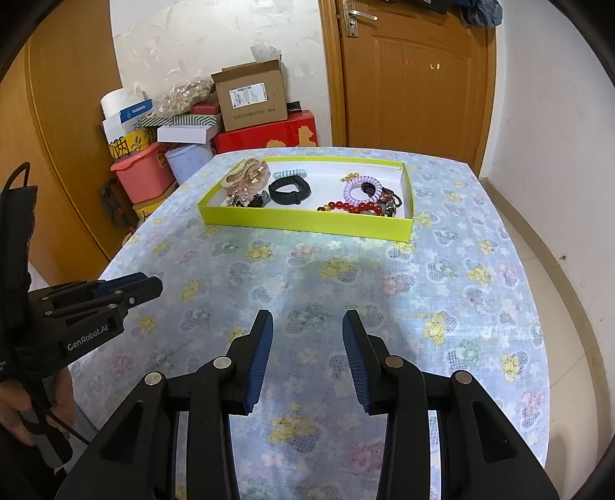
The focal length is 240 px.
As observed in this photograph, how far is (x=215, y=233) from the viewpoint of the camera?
12.02 inches

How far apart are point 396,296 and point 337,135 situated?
970mm

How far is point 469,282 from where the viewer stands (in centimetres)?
20.4

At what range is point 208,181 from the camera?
1.390 feet

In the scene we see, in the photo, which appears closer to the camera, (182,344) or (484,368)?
(484,368)

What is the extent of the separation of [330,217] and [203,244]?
0.166m

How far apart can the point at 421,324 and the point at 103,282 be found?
28.0 cm

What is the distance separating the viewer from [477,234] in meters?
0.249

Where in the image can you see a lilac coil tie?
(362, 189)

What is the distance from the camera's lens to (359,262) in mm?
242

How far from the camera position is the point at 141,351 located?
18.6 cm

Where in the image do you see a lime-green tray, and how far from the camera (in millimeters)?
(304, 222), 272 millimeters

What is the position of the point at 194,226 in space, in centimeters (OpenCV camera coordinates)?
(-16.6, -4.6, 32.0)

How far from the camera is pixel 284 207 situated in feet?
1.058

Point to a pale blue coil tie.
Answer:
(289,173)

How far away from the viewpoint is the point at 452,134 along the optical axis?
939 millimetres

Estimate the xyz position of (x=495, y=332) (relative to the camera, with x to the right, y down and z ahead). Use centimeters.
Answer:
(17.7, 7.0, 16.2)

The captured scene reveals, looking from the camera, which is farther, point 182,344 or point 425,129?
point 425,129

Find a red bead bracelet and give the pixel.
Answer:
(352, 208)

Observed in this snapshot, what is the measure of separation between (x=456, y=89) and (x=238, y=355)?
1.320 metres

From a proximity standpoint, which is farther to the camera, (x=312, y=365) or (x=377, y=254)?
(x=377, y=254)

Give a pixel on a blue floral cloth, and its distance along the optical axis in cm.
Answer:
(346, 269), 23.7 cm
